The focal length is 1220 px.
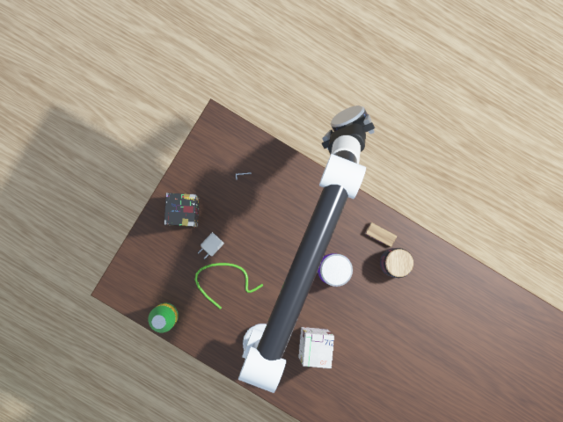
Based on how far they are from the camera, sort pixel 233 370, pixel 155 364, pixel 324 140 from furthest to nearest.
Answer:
pixel 155 364 → pixel 233 370 → pixel 324 140

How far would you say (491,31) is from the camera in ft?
12.01

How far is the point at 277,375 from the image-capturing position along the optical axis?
7.924ft

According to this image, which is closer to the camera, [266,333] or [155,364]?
[266,333]

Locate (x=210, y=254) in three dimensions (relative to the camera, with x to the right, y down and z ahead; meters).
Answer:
(-0.166, 0.102, 2.852)

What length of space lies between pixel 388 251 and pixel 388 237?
2.49 inches

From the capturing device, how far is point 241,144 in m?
2.88

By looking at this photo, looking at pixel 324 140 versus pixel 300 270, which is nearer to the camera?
pixel 300 270

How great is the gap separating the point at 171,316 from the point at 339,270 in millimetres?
395

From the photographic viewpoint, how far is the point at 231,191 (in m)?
2.87

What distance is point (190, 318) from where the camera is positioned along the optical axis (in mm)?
2863

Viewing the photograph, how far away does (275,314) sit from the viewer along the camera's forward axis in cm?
244.3

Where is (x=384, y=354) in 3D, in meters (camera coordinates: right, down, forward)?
(0.244, 0.340, 2.875)

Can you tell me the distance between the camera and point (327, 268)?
276.6cm

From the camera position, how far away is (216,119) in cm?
287.7

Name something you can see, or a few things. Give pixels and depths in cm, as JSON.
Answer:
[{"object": "can", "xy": [335, 270], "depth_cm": 276.7}, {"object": "bottle", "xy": [163, 317], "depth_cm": 263.1}]

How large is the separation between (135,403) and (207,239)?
936 millimetres

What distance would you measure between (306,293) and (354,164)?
27.9 cm
